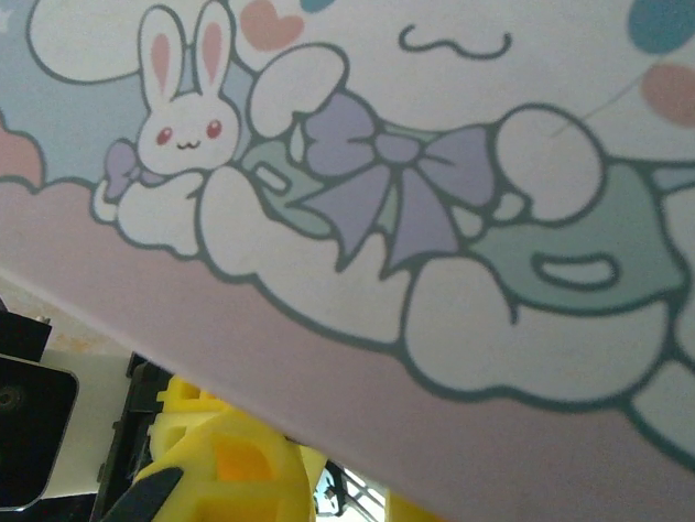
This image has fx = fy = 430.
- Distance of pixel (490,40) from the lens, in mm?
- Somewhere near 61 millimetres.
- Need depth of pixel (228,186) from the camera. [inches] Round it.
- Approximately 3 inches.
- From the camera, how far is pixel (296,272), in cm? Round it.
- 6 centimetres or so.
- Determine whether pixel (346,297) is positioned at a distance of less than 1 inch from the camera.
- no
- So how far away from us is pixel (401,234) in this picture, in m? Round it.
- The depth is 0.06 metres.
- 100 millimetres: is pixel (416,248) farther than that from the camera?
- no
